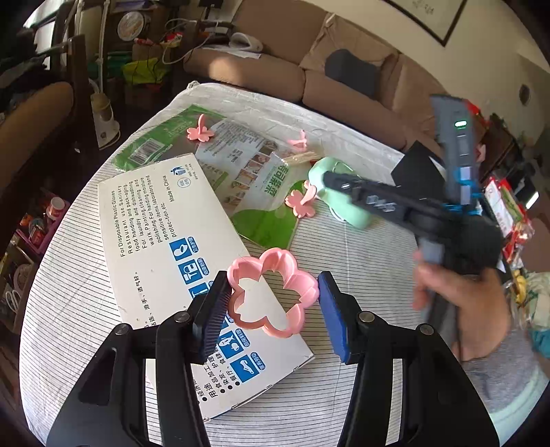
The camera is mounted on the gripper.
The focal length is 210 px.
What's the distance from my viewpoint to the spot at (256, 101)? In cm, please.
45.5 centimetres
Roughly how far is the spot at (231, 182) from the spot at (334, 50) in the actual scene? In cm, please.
132.8 centimetres
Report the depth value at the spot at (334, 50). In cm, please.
97.4 centimetres
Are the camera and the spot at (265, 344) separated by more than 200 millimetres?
No
